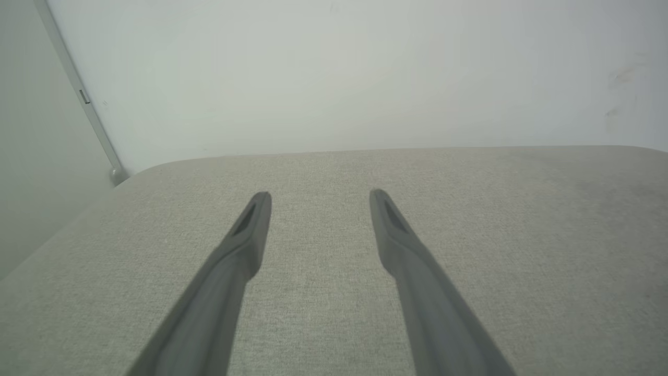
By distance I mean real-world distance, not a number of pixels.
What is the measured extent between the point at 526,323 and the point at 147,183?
546 mm

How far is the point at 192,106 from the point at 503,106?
82.5 centimetres

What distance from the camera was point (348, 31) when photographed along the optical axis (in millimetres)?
582

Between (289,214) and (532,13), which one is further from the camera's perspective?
(532,13)

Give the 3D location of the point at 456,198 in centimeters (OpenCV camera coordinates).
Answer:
(15.9, 2.6, 33.4)

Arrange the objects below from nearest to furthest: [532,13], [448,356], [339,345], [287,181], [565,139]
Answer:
1. [448,356]
2. [339,345]
3. [287,181]
4. [532,13]
5. [565,139]

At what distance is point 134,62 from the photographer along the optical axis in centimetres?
62.6

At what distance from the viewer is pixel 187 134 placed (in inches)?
28.72

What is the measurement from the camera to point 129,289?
0.780 feet

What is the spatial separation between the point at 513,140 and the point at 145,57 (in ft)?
3.27

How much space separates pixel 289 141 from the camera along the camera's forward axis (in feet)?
2.38

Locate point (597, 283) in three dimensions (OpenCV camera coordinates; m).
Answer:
(0.242, 0.097, 0.224)

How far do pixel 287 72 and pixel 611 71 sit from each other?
0.81 m

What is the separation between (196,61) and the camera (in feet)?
2.05

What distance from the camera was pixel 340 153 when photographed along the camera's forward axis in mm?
495

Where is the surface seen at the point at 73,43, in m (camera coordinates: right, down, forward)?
(-0.659, -0.340, 0.600)

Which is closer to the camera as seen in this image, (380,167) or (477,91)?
(380,167)

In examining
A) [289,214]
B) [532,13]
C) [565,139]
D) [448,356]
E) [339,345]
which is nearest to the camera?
[448,356]

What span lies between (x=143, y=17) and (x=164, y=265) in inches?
24.56

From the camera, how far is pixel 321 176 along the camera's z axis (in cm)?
40.7

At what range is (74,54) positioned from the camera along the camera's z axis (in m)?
0.61

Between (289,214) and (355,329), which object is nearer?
(355,329)

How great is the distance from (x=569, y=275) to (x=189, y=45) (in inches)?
31.42
